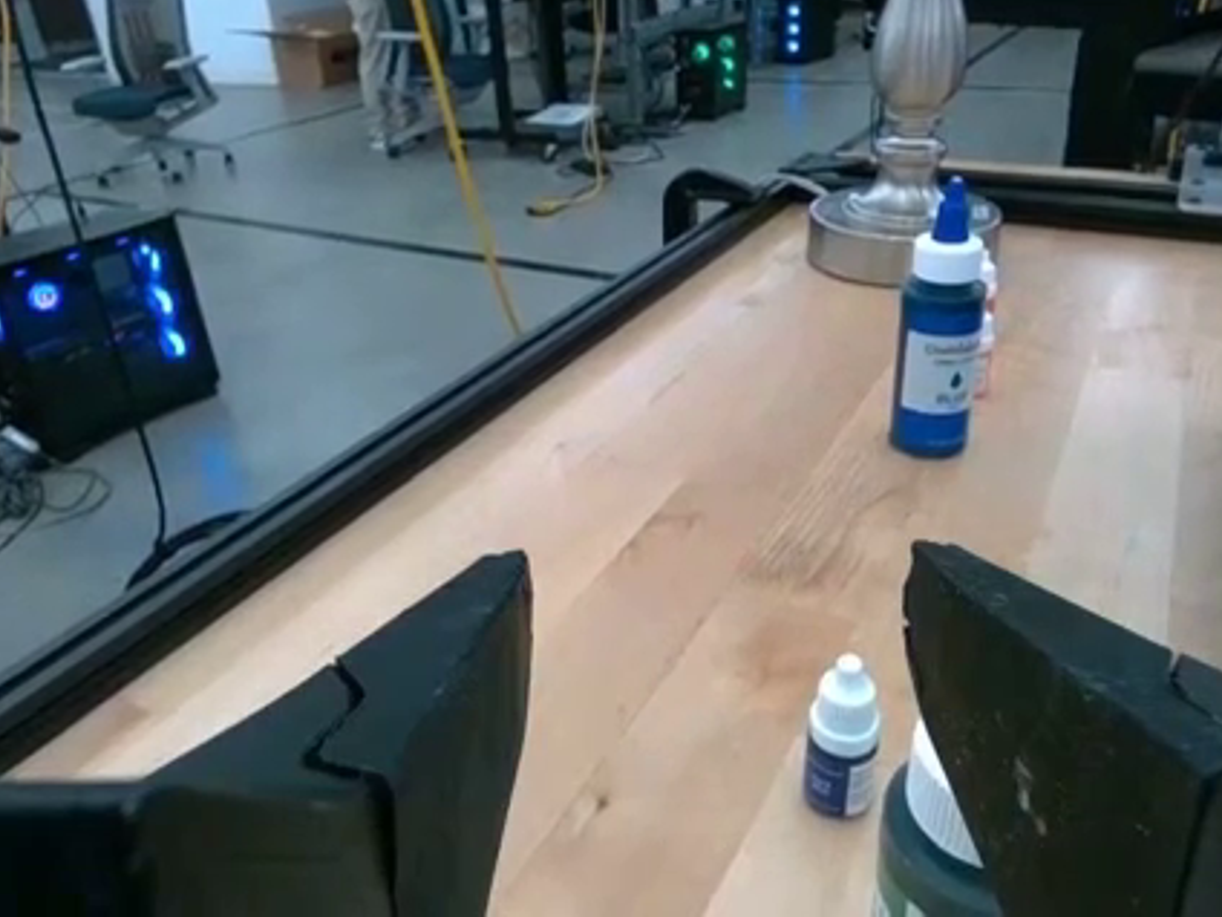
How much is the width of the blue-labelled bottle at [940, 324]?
0.031 m
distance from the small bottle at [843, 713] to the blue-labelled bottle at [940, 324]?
0.202 m
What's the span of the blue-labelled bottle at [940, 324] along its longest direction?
0.118 m
